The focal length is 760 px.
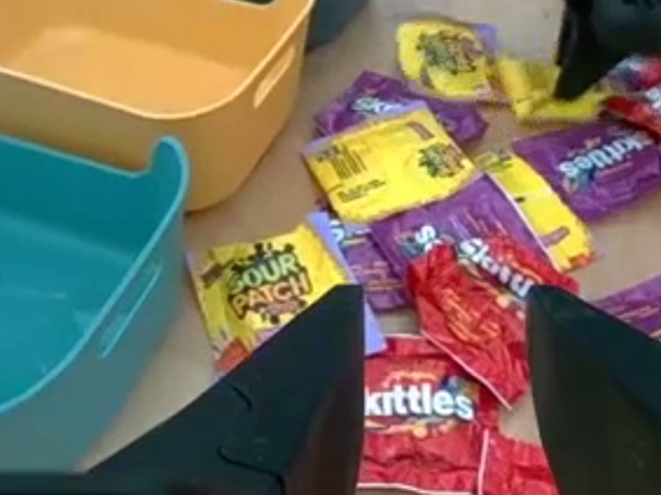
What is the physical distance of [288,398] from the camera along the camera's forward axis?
73 mm

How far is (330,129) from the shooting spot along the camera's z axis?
0.44m

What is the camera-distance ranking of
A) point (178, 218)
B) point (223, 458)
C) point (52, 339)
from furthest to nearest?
point (52, 339) → point (178, 218) → point (223, 458)

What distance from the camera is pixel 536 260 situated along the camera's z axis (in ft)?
1.17

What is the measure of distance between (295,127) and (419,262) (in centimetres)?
13.9

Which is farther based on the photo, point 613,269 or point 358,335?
point 613,269

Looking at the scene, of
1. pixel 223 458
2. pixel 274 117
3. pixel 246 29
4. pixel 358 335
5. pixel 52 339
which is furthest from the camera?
pixel 246 29

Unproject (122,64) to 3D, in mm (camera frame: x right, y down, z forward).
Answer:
(-129, -115, 479)

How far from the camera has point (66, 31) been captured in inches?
19.37

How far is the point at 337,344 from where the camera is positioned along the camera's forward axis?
3.38 inches

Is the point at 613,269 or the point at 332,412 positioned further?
the point at 613,269

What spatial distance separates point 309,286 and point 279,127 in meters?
0.11

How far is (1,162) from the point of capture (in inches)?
14.47

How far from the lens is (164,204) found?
34.4 centimetres

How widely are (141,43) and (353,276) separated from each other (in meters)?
0.23

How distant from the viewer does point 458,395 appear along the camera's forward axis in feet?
1.05

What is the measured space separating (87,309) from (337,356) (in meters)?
0.30

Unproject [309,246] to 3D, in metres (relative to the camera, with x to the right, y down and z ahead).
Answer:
(-0.009, -0.001, 0.368)

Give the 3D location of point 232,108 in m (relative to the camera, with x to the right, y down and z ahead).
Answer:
(-0.044, -0.064, 0.347)

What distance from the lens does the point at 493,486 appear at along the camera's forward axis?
0.30m

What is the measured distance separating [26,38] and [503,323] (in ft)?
1.13

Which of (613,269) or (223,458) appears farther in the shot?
(613,269)

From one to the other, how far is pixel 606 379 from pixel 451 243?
274mm
